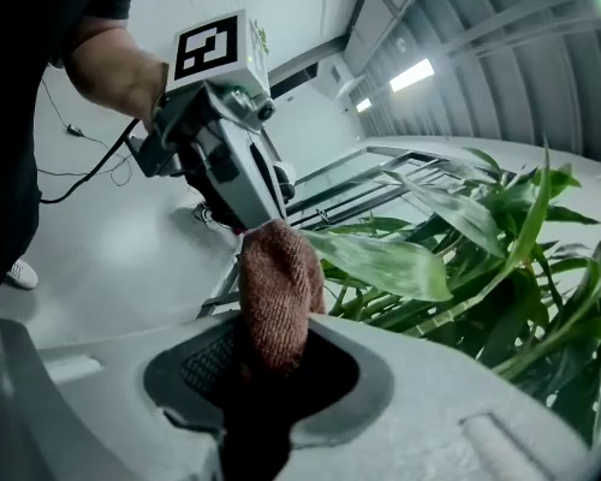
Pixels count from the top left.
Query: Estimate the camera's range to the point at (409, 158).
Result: Approx. 85.2 inches
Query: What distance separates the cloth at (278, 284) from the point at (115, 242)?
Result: Approx. 57.0 inches
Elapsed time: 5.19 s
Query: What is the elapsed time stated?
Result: 5.19 s
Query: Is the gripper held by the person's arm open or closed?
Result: Closed
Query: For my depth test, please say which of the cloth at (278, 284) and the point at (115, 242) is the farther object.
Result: The point at (115, 242)
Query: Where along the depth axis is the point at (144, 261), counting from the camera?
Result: Approx. 41.6 inches
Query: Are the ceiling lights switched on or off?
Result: Switched on
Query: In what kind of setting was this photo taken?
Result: An indoor room with plants
